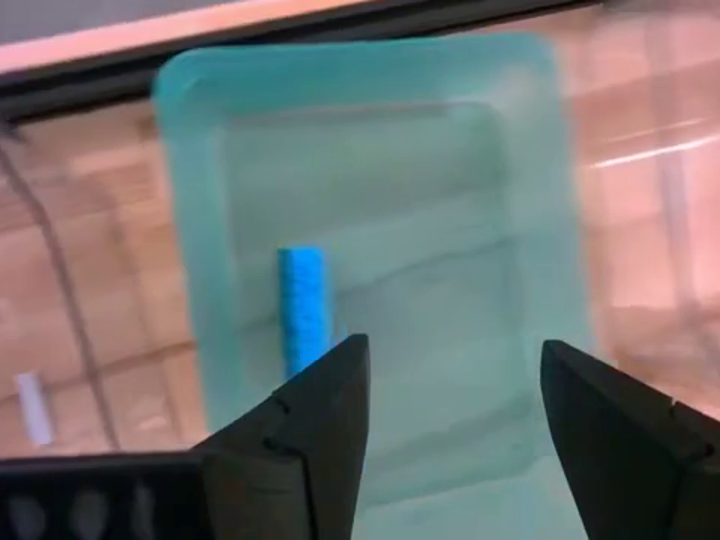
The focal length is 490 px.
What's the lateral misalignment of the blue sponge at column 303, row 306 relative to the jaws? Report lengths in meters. left: 0.053
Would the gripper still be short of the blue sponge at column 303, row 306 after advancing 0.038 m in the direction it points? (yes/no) Yes
